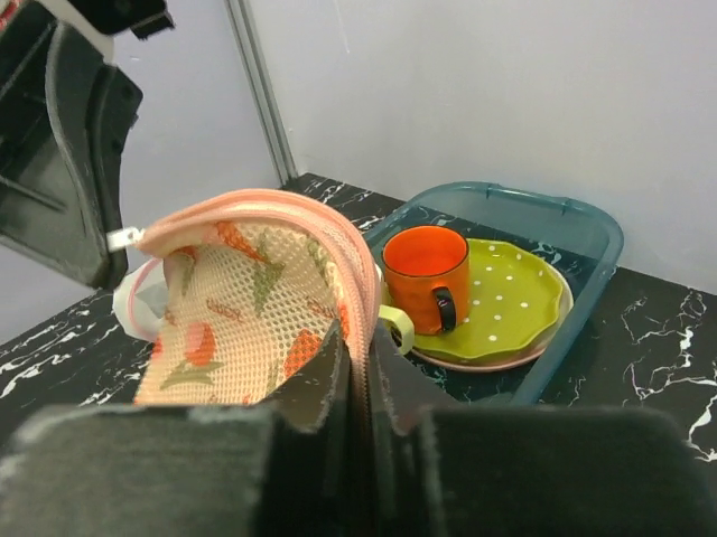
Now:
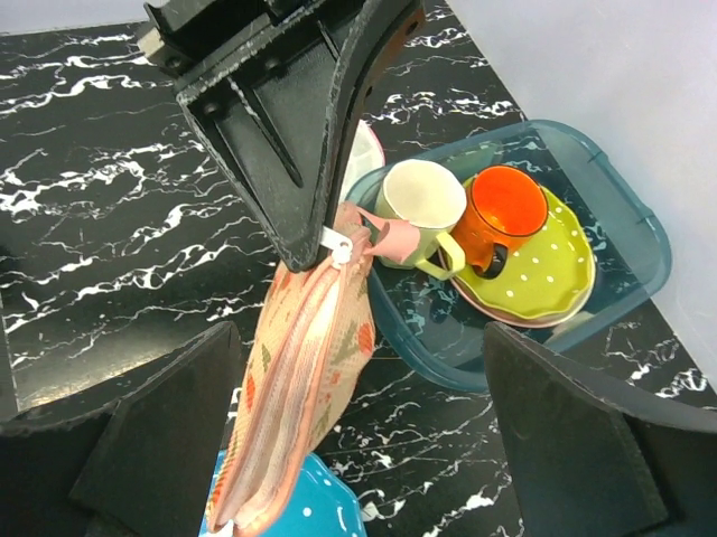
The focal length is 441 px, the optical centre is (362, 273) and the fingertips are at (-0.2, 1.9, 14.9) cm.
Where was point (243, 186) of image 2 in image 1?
[10, 239]
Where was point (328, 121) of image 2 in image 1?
[61, 146]
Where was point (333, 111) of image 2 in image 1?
[61, 137]
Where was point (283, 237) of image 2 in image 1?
[67, 258]
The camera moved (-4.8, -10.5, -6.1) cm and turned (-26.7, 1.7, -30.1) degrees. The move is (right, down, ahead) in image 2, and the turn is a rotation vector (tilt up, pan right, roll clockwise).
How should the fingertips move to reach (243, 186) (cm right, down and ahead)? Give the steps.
In image 1: (10, 239)
Lens distortion: small
With the camera's turn undone = (10, 239) rotated by (26.7, -1.7, 30.1) degrees = (29, -243)
Disparity in y = -243 - 186 = -429 px
Pixels from centre = -243 - 273 = -516 px
Depth = (focal length * move down - pixels from centre * move ahead) / disparity = (441 * (-10.5) - (-516) * (-6.1)) / (-429) = (-4630.5 - 3147.6) / (-429) = -7778.1 / (-429) = 18.1 cm
Right of the camera = (x - centre x) * depth / focal length = (243 - 362) * 18.1 / 441 = -4.9 cm
Down from the camera = (y - centre y) * depth / focal length = (186 - 273) * 18.1 / 441 = -3.6 cm
Offset = (right, down, depth) - fingertips = (-4.9, -3.6, 18.1) - (-0.2, 1.9, 14.9) = (-4.7, -5.5, 3.2) cm
Would the fingertips close on that exact spot? no
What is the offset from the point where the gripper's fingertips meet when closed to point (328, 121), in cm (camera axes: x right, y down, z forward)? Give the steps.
In image 1: (61, 146)
Lens distortion: small
With the camera's turn undone = (61, 146) rotated by (26.7, -1.7, 30.1) degrees = (126, -368)
Disparity in y = -368 - 121 = -489 px
Pixels from centre = -368 - 273 = -641 px
Depth = (focal length * move down - pixels from centre * move ahead) / disparity = (441 * (-10.5) - (-641) * (-6.1)) / (-489) = (-4630.5 - 3910.1) / (-489) = -8540.6 / (-489) = 17.5 cm
Right of the camera = (x - centre x) * depth / focal length = (328 - 362) * 17.5 / 441 = -1.3 cm
Down from the camera = (y - centre y) * depth / focal length = (121 - 273) * 17.5 / 441 = -6.0 cm
Offset = (right, down, depth) - fingertips = (-1.3, -6.0, 17.5) - (-0.2, 1.9, 14.9) = (-1.1, -7.9, 2.6) cm
Would the fingertips close on that exact spot? no
